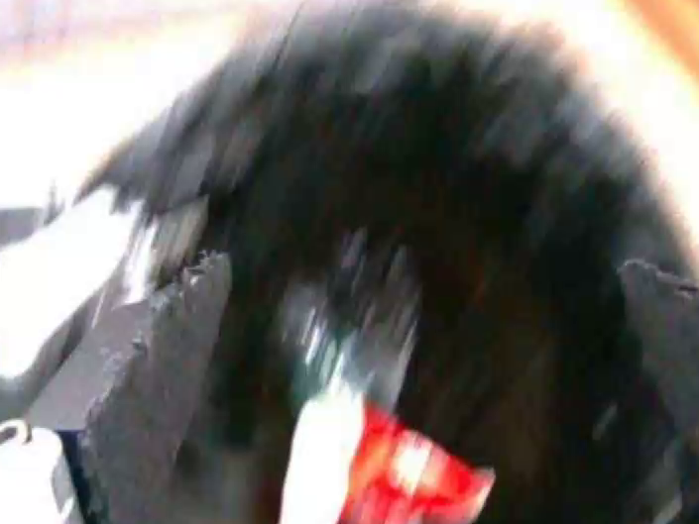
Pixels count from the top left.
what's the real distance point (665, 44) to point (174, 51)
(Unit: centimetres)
My estimate is 91 cm.
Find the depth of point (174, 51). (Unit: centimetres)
Close to 65 cm.
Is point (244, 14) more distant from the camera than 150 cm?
no
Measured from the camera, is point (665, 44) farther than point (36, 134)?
yes
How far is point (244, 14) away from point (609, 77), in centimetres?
Somewhere around 64 cm.
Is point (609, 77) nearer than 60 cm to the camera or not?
no
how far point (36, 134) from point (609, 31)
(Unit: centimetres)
They're about 95 cm apart.
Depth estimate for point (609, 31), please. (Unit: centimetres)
91 cm from the camera.
